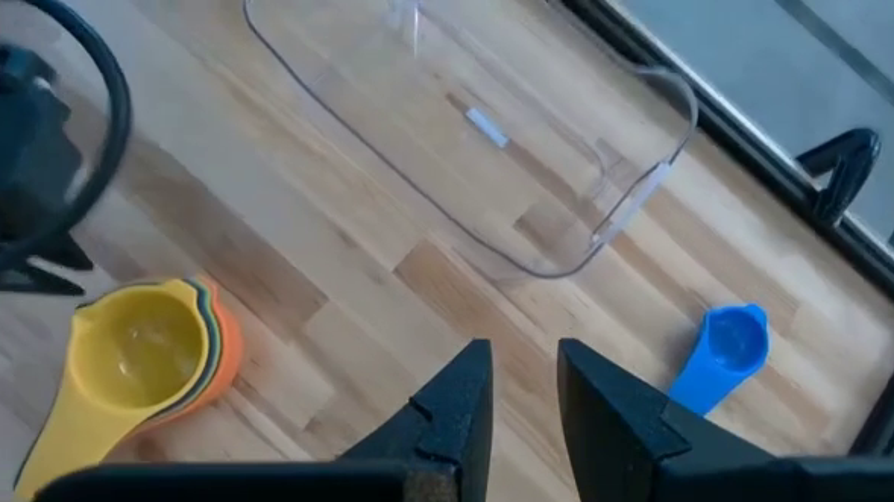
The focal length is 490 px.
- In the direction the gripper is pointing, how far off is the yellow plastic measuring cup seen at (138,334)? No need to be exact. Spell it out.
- Sixteen centimetres
